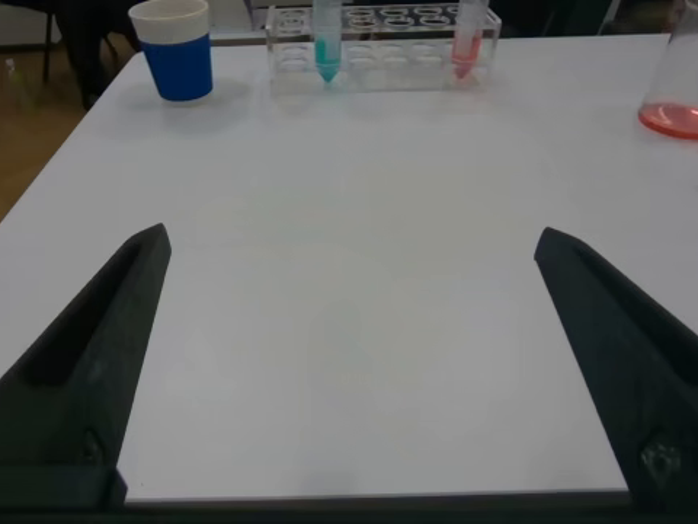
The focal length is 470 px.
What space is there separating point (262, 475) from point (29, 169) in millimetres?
1949

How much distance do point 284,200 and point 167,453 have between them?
21.0 centimetres

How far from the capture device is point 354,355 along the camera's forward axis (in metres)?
0.266

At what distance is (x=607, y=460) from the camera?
22.9 cm

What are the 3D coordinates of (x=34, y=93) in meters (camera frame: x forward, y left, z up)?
(2.193, 1.555, 0.831)

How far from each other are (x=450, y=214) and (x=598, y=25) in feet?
3.913

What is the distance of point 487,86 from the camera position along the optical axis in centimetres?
53.1

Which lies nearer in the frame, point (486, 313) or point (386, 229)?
point (486, 313)

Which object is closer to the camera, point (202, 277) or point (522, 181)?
point (202, 277)

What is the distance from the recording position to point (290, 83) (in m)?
0.510

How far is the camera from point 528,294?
304mm

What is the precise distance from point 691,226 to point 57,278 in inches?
17.74

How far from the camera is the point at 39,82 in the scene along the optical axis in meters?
2.299

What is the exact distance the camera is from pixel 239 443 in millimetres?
227

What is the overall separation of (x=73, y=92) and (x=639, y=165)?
8.214 feet

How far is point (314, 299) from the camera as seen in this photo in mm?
297

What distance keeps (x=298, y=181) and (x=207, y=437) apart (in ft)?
0.742

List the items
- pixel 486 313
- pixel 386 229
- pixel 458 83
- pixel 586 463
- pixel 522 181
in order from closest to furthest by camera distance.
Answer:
pixel 586 463 < pixel 486 313 < pixel 386 229 < pixel 522 181 < pixel 458 83

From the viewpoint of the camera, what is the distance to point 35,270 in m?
0.309

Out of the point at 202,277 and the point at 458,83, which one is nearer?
the point at 202,277

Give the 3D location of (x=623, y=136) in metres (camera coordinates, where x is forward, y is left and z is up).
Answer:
(0.454, -0.255, 0.117)

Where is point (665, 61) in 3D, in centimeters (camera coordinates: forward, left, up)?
(42.9, -27.7, 17.6)

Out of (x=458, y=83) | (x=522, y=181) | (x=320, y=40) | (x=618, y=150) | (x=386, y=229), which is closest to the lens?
(x=386, y=229)
